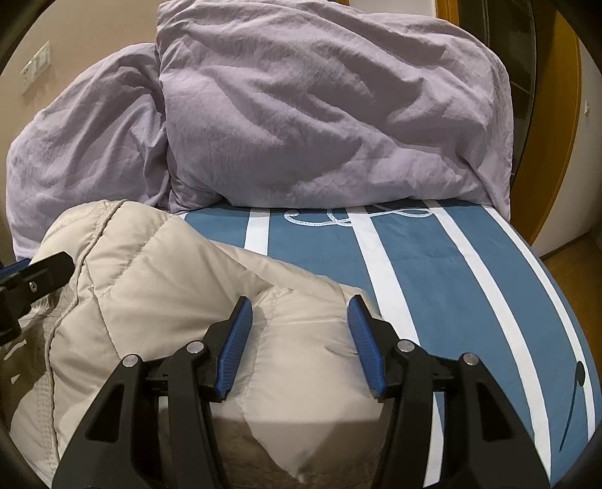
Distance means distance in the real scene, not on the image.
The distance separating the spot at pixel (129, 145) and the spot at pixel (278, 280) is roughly 0.323 metres.
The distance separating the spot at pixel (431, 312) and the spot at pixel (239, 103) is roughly 0.300 metres.
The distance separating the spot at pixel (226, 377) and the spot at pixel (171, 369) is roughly 0.020 metres.
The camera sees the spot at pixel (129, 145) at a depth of 0.261 metres.
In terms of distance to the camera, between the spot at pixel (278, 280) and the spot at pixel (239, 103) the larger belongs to the spot at pixel (239, 103).
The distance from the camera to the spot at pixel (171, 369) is 0.061 metres.
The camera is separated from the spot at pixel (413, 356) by 0.068 metres.
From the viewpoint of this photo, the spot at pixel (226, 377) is 0.069 metres away.
